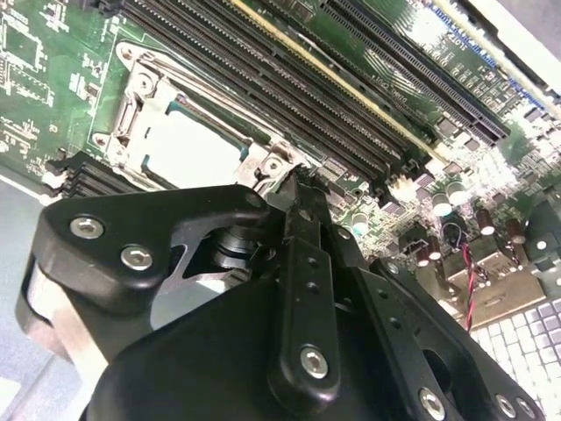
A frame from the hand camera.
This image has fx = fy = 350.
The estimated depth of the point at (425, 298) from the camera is 4.2 inches.
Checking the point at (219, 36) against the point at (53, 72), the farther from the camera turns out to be the point at (53, 72).
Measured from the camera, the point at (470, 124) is 5.3 inches away.
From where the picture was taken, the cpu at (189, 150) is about 6.7 inches away.
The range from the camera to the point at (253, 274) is 4.3 inches.
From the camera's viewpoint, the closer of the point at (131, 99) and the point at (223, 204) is the point at (223, 204).
